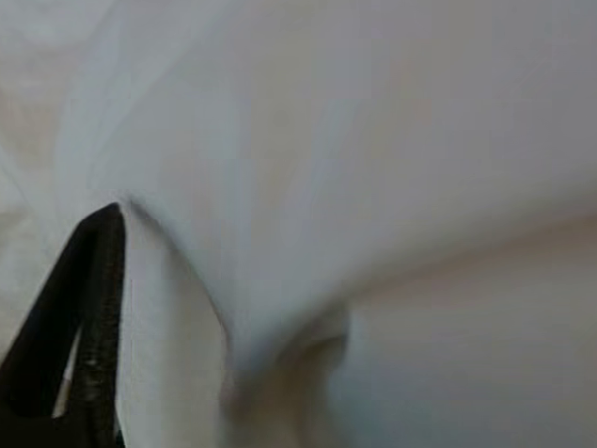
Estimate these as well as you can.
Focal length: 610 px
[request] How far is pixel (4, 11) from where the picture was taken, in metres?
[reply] About 0.295 m
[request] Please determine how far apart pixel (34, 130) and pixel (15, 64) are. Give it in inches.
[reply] About 1.5 in
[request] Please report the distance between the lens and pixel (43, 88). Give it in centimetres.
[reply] About 28.2 cm
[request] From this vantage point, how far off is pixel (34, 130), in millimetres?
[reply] About 283 mm
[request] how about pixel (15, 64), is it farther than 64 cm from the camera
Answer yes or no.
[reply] No
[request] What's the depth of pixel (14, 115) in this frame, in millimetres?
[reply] About 287 mm
